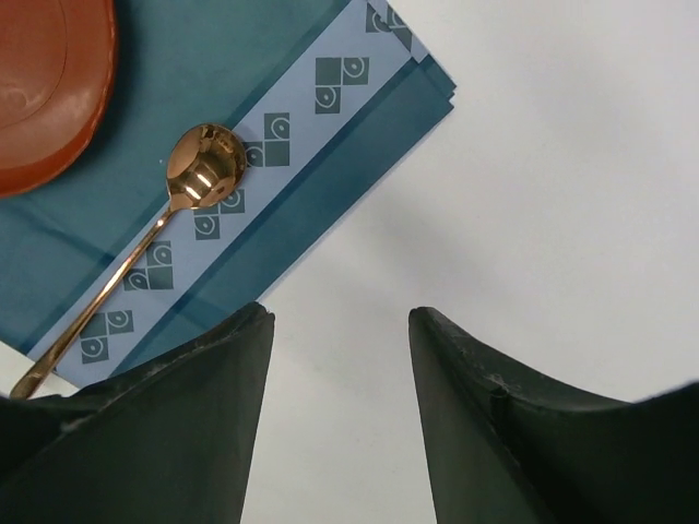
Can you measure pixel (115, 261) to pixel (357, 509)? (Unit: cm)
27.3 cm.

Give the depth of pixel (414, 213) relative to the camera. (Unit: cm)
27.9 cm.

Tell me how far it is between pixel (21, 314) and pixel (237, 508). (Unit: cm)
22.8 cm.

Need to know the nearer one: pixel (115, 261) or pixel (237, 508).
Pixel (237, 508).

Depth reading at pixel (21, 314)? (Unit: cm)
25.5 cm.

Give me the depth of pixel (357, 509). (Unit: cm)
35.4 cm.

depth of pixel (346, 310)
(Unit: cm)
29.5 cm.

